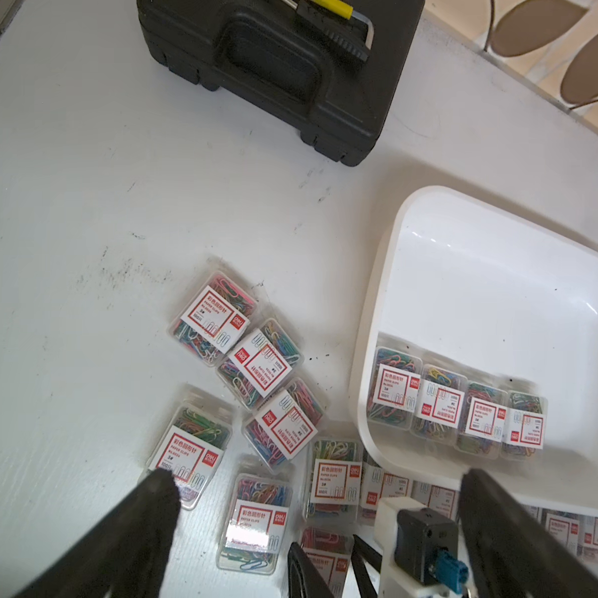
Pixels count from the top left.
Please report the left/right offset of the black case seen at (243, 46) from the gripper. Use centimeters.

left 7.2 cm

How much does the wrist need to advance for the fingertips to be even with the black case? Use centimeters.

31.6 cm

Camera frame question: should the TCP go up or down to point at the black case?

up

